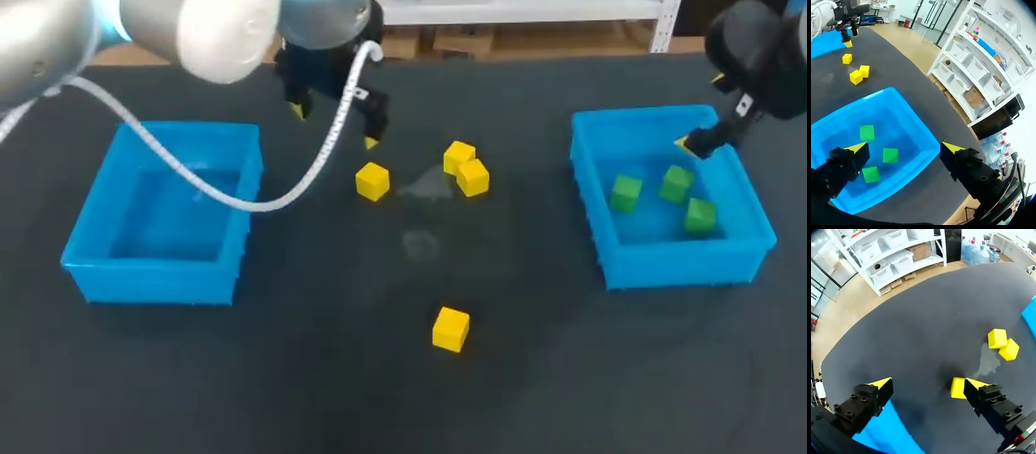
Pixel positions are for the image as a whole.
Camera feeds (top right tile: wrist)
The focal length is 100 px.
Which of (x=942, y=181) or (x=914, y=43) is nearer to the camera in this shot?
(x=942, y=181)

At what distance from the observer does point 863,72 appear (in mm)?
244

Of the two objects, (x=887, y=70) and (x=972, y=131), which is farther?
(x=972, y=131)

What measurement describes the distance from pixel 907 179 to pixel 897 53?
0.479 metres

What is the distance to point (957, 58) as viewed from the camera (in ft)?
3.726

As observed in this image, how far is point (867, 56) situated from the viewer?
31.4 cm

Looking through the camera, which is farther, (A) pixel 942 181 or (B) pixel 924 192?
(A) pixel 942 181

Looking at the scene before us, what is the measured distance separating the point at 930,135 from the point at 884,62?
1.075 feet

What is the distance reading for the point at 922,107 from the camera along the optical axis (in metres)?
0.304

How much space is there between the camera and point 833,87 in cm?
20.0

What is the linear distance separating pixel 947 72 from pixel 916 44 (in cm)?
144.4

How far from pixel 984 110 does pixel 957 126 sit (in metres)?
1.393

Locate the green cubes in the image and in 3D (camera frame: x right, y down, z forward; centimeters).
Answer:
(867, 132), at (-11.2, 4.2, 17.3)

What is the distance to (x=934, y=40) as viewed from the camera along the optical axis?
2.605m

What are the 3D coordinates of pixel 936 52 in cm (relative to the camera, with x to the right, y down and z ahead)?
(39.8, -159.2, 231.1)

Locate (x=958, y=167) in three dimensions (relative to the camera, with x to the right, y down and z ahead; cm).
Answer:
(3.1, 4.6, 7.1)

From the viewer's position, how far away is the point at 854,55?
0.288 meters

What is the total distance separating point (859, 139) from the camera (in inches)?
7.29
